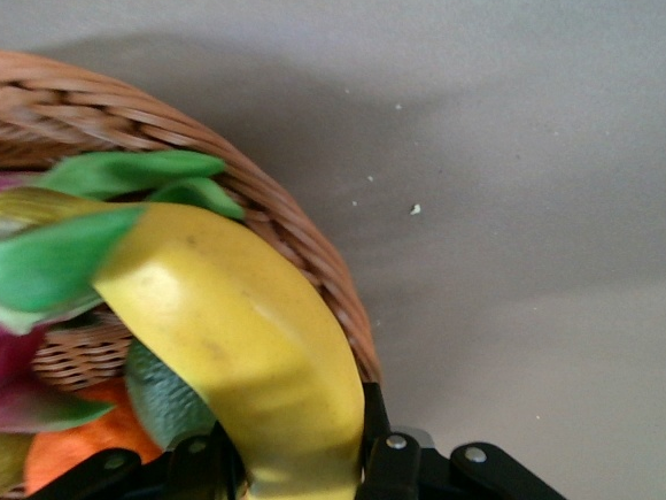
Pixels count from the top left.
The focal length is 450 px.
Quick one: the banana @ (254, 335) or point (505, 207), which is farther out from the camera?
1: the banana @ (254, 335)
2: point (505, 207)
Answer: 2
Estimate the distance that separates point (155, 236) and the banana @ (254, 335).
1: 1.3in
2: 0.6in
Answer: 1
In this picture, how far from the camera is point (369, 97)?
1: 1.7in
2: 7.1in
3: 4.4in
4: 2.8in
Answer: 2
Camera-to-point (196, 97) range?
1: 7.3in
2: 13.4in
Answer: 1
Answer this for the image: point (155, 236) closer to the camera than point (12, 392)?
1: No
2: Yes
Answer: 2
From the camera, how far is point (431, 90)?
1: 13.3in
2: 7.0in
Answer: 2
What's the distance between point (431, 90) and point (369, 97)?
1: 1.0in
2: 2.0in
Answer: 1
How far is point (505, 207) located from point (196, 97)?
1: 15.1in
2: 5.6in
3: 3.4in
4: 9.2in
Answer: 2
